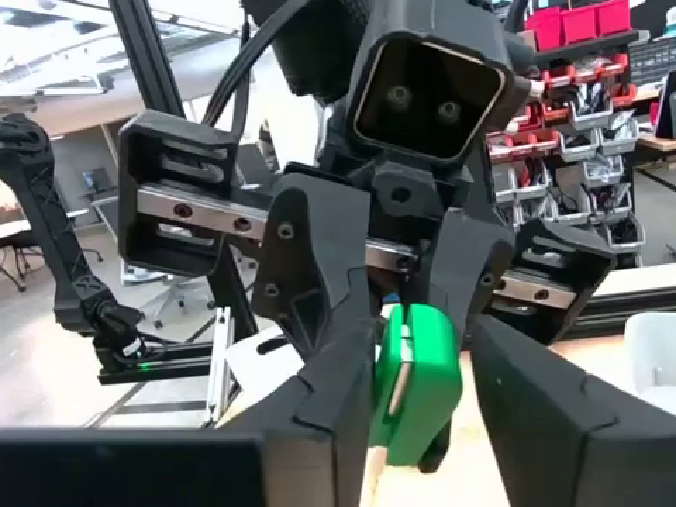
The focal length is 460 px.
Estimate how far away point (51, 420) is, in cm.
236.5
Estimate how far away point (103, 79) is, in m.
4.73
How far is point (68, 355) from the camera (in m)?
3.15
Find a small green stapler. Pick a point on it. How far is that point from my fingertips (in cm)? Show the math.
Where the fingertips would meet: pixel (422, 335), depth ≈ 10.9 cm
Small green stapler: pixel (418, 387), depth ≈ 10.2 cm
Forward = object depth − fingertip depth = 10.2 − 10.9 = -0.7 cm
Right of the fingertips ≈ -0.1 cm
Down from the fingertips ≈ 1.1 cm
Total distance = √(forward² + right² + down²) = √((-0.7)² + (-0.1)² + 1.1²) = 1.3 cm
